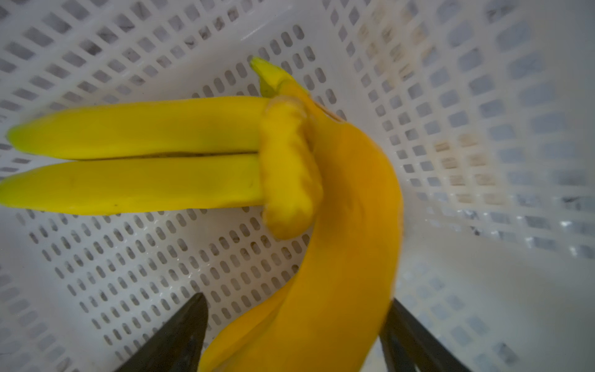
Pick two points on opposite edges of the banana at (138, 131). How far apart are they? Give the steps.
Real size ≈ 2.5 cm
Edge pixels: (137, 103), (139, 155)
Apparent size = √((139 - 137)² + (155 - 103)²) = 52 px
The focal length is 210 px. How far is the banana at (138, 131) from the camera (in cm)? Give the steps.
Depth = focal length · real size / apparent size = 210 · 2.5 / 52 = 10.1 cm
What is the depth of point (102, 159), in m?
0.109
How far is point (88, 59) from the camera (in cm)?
10.9
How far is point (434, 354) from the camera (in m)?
0.062
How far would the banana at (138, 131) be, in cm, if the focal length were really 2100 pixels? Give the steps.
Depth = focal length · real size / apparent size = 2100 · 2.5 / 52 = 101.0 cm
